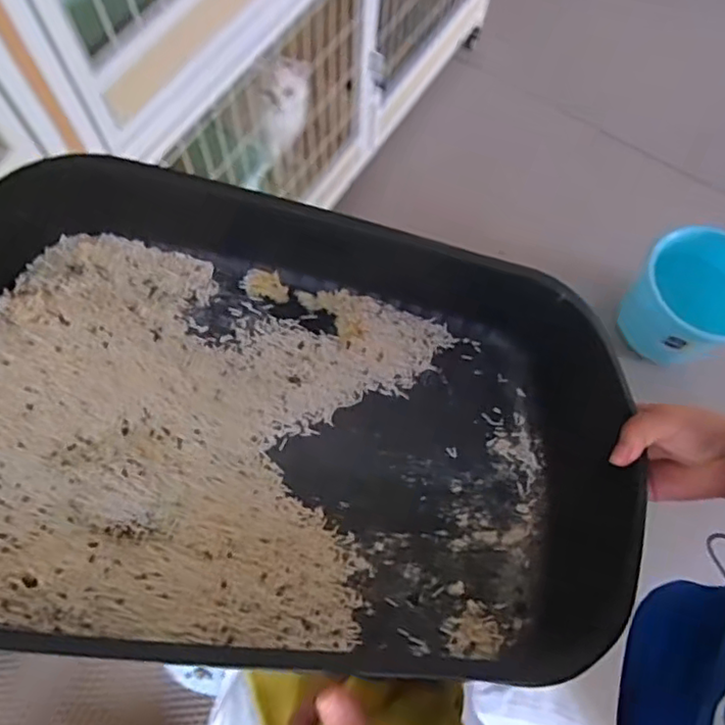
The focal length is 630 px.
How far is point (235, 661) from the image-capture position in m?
0.328

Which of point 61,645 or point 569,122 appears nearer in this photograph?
point 61,645

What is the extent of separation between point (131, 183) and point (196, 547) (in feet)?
0.844

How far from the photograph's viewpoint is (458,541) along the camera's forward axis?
1.523ft

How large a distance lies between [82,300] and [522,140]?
4.744ft

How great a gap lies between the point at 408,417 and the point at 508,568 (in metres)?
0.135

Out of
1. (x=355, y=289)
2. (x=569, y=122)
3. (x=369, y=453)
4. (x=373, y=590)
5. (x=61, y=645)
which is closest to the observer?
(x=61, y=645)

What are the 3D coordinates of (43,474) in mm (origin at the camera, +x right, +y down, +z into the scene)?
(-200, 70, 403)

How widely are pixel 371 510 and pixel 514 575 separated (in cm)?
11.5

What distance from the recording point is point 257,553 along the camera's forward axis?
16.81 inches

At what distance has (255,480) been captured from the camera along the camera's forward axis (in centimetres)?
45.7

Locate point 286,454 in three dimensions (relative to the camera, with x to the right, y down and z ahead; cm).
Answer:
(-5.7, 6.9, 47.5)

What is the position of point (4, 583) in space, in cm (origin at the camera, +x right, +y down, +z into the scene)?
(-20.5, 12.7, 37.2)

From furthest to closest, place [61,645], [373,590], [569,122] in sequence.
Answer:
[569,122] > [373,590] > [61,645]

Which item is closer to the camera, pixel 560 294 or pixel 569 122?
pixel 560 294

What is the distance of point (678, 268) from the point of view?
1228 millimetres

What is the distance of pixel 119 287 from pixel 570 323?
36.0 centimetres

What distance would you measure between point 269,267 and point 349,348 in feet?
0.317

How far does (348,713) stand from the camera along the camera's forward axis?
1.065 feet

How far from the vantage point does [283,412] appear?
0.487 m

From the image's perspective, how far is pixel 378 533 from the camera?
1.506 feet

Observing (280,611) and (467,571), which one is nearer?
(280,611)

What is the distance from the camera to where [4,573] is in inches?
14.74
